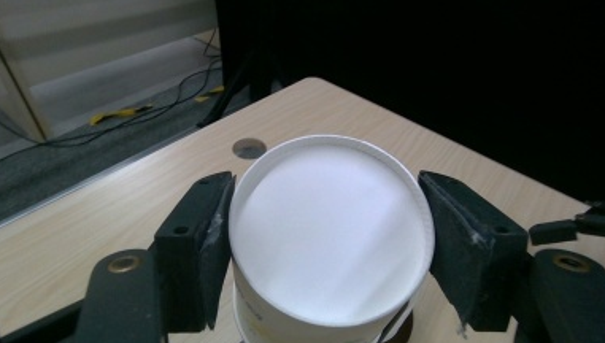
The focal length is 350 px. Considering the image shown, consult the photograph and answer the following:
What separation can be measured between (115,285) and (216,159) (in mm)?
427

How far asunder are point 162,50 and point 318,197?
227.7 cm

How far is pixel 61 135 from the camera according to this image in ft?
4.796

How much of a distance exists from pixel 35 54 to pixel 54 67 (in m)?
0.080

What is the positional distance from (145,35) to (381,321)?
5.890 ft

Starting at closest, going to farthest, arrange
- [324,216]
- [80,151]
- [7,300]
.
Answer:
[324,216], [7,300], [80,151]

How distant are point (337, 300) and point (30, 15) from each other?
1.612 m

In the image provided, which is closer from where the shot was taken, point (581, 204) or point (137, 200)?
point (137, 200)

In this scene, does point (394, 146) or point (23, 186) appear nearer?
point (394, 146)

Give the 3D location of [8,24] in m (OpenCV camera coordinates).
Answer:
(-1.030, -0.515, 1.175)

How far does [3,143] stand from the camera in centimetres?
135.9

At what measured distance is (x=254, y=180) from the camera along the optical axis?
3.49 inches

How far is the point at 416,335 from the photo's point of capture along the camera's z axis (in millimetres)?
323

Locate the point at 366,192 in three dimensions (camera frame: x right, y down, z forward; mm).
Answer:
(16, 6, 90)

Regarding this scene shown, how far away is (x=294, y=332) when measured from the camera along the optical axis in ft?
0.259

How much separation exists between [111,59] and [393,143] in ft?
4.774

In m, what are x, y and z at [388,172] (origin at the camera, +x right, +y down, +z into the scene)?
(0.023, 0.000, 0.092)

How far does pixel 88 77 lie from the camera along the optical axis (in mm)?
1798

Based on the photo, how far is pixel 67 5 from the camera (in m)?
1.279

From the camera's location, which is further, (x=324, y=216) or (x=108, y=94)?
(x=108, y=94)

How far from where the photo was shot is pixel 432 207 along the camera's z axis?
3.60 inches

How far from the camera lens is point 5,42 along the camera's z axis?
119.2 cm

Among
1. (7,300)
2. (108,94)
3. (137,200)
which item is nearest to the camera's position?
(7,300)
